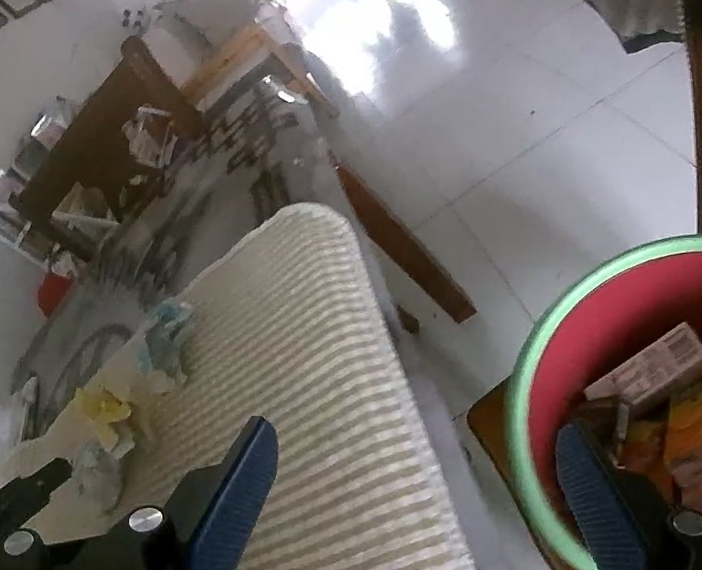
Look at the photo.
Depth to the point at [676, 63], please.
Approximately 1.111 m.
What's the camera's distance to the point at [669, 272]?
Approximately 0.287 m.
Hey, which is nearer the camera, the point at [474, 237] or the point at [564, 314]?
The point at [564, 314].
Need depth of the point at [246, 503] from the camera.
Approximately 0.094 m.
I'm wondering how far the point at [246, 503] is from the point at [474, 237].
Approximately 1.222 m.
